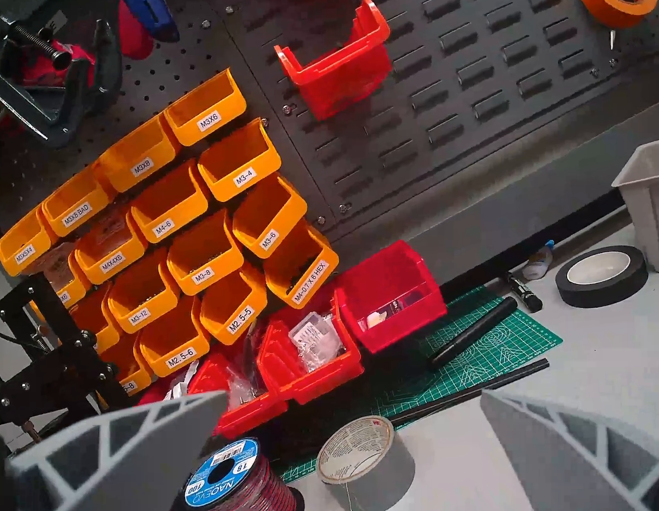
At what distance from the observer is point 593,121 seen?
1.853 ft

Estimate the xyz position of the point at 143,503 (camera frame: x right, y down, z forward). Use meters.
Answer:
(-0.039, 0.050, 0.072)

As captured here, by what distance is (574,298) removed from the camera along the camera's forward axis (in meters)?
0.449

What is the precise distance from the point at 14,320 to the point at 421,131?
0.594 metres

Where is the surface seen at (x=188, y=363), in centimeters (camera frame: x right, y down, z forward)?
(-19.0, 14.2, 50.8)

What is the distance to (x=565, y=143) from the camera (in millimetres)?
577

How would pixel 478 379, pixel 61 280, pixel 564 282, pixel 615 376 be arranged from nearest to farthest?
1. pixel 615 376
2. pixel 478 379
3. pixel 564 282
4. pixel 61 280

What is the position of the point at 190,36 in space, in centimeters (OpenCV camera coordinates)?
(-18.6, -29.5, 51.2)

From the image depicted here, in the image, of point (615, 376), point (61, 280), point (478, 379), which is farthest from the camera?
point (61, 280)

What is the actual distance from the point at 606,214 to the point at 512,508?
0.572 metres

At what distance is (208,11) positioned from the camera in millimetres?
506

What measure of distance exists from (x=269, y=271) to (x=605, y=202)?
58.0 cm

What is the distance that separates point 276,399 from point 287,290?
0.484 feet

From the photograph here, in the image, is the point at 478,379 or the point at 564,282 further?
the point at 564,282

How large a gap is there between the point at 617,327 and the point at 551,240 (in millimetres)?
286

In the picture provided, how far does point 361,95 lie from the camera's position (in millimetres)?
466

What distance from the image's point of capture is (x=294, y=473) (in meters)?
0.450

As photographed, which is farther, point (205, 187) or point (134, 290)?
point (134, 290)

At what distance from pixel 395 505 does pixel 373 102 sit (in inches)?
18.94

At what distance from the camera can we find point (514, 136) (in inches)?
21.25

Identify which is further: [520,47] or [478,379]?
[520,47]

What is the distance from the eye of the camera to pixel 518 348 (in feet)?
1.449

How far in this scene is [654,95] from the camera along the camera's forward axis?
0.543 metres
